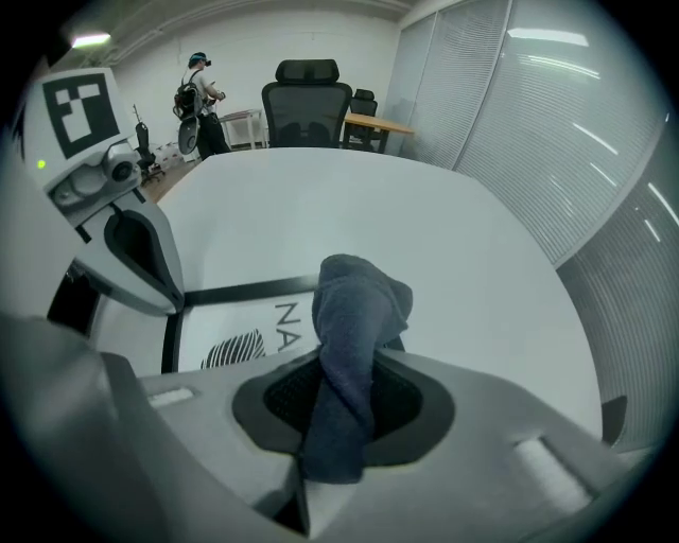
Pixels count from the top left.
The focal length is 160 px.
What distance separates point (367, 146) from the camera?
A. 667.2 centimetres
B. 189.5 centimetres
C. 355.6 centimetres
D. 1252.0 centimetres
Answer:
B. 189.5 centimetres
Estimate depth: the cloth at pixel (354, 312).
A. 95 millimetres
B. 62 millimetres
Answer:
A. 95 millimetres
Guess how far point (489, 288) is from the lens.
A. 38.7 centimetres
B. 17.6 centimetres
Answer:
B. 17.6 centimetres
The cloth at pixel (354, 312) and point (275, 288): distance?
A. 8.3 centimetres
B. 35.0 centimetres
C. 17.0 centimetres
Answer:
A. 8.3 centimetres
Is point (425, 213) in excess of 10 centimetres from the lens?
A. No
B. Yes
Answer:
B. Yes
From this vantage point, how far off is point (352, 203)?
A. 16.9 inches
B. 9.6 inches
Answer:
B. 9.6 inches
